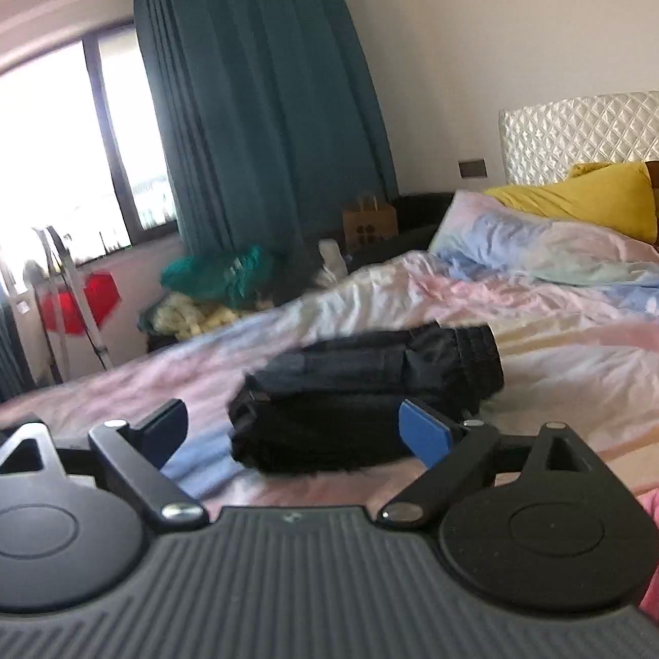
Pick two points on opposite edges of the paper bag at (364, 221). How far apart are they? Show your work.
Actual span ≈ 27.9 cm
Edge pixels: (343, 230), (395, 209)
Apparent span = sqrt((395 - 343)^2 + (230 - 209)^2) = 56 px
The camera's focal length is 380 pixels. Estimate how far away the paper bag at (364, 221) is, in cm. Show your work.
Depth = focal length * actual span / apparent span = 380 * 27.9 / 56 = 189.3 cm
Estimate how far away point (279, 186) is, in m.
1.92
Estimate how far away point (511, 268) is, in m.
0.82
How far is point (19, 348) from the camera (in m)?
1.10
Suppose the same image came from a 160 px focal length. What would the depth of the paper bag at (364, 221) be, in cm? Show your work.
Depth = focal length * actual span / apparent span = 160 * 27.9 / 56 = 79.7 cm
